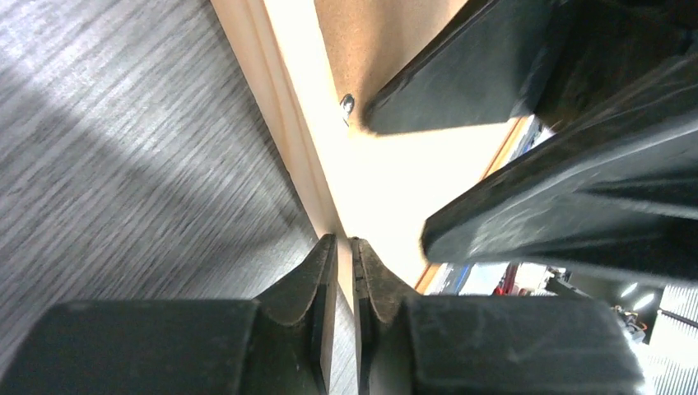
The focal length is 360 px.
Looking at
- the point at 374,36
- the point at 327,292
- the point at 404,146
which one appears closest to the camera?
the point at 327,292

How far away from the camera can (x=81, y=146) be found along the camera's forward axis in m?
0.075

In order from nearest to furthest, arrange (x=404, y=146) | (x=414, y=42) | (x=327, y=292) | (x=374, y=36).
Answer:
(x=327, y=292) < (x=374, y=36) < (x=414, y=42) < (x=404, y=146)

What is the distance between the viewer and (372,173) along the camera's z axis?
6.40 inches

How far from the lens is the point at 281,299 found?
0.080 meters

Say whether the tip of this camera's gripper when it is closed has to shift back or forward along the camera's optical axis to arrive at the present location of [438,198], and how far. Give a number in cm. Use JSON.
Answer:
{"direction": "forward", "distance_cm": 10.3}

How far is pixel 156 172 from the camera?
0.090 metres

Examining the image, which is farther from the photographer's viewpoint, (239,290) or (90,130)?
(239,290)

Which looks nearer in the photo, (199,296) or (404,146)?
(199,296)

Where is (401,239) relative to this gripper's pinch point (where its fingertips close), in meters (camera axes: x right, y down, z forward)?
(0.035, 0.007, 0.073)

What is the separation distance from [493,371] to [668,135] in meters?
0.068

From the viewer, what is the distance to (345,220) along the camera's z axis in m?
0.134

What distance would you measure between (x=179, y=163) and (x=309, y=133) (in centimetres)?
3.6

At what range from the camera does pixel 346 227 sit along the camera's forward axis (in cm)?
13.6

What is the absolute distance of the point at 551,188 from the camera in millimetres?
77

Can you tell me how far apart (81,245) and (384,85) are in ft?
0.379

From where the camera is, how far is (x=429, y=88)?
0.132 m

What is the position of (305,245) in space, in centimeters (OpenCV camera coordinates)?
(-1.9, 2.0, 15.7)

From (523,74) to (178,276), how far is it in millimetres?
144

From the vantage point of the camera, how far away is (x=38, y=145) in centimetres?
6.9

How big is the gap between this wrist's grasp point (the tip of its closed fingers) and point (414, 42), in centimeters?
9.1

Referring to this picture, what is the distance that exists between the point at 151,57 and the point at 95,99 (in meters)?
0.015

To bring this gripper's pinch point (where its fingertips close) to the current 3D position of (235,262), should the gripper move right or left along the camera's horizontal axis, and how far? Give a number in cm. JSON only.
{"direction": "left", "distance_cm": 3.7}

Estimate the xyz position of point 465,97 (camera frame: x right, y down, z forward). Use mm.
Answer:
(46, -40, 140)

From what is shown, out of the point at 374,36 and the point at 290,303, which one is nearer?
the point at 290,303

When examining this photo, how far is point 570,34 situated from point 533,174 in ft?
0.289

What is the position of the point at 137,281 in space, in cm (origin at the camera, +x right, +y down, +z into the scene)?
(-5.8, 2.2, 9.7)
